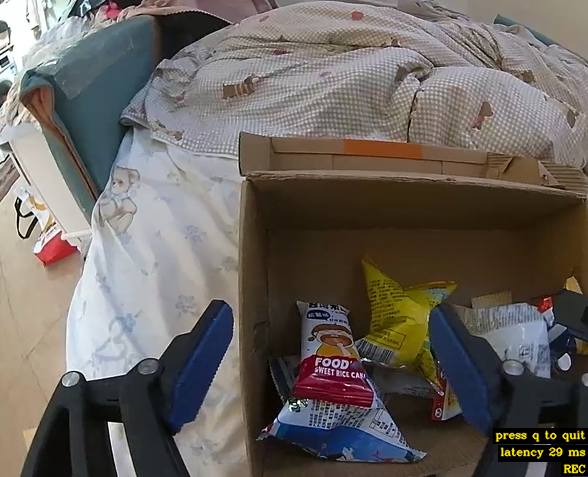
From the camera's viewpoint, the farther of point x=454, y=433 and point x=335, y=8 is point x=335, y=8.
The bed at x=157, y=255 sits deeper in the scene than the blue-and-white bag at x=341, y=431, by 0.174 m.
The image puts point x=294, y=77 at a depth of 0.466 m.
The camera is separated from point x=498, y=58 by 0.426 m.
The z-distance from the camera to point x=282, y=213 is 0.220 m.
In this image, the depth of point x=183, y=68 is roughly 0.557 m.
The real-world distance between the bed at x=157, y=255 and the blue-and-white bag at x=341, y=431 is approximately 0.272 m.
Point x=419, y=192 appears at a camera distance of 0.179 m.
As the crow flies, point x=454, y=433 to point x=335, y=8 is 0.679 m.
